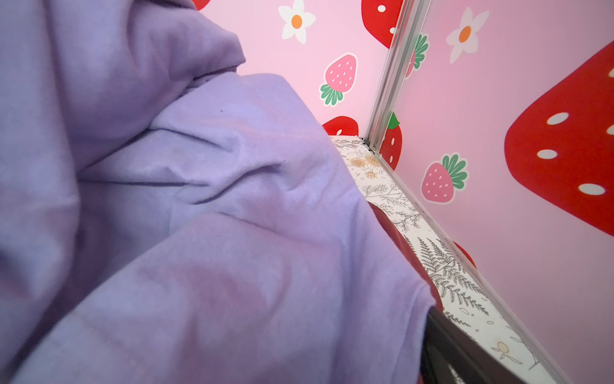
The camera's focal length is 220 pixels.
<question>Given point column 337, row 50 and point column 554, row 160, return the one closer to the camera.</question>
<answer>point column 554, row 160</answer>
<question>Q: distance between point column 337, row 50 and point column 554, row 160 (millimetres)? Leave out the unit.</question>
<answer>346</answer>
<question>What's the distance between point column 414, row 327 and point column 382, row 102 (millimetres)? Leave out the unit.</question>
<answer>466</answer>
